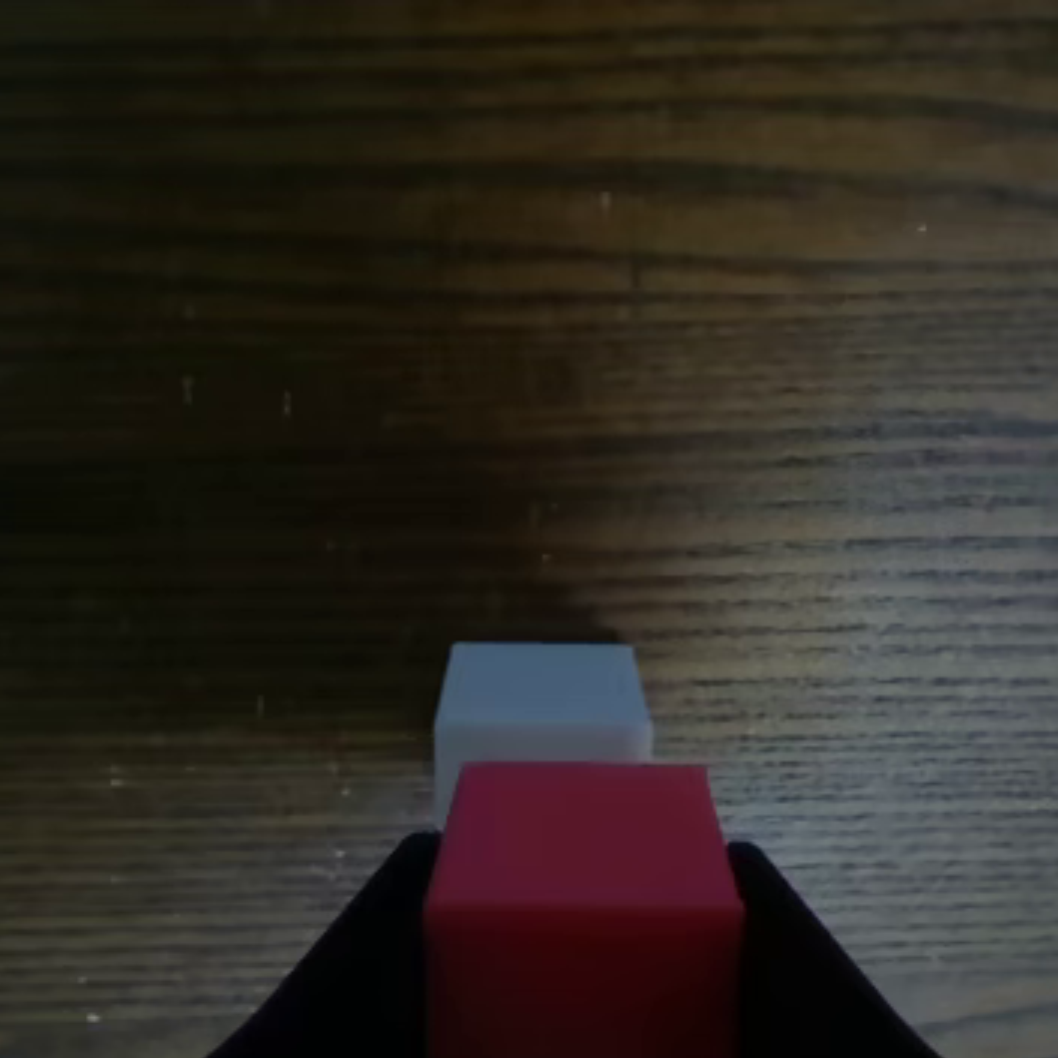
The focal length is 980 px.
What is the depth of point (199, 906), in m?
0.147
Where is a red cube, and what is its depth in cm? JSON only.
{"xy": [582, 903], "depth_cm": 8.0}
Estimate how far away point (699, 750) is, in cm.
14.5
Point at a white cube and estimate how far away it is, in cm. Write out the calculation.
Location: (537, 705)
Edge pixels: (436, 731), (651, 731)
Span in the image = 651 - 436 = 215 px
Real span: about 2.6 cm
Distance = focal length * real span / span in the image = 980 * 2.6 / 215 = 11.9 cm
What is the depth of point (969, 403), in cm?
13.3
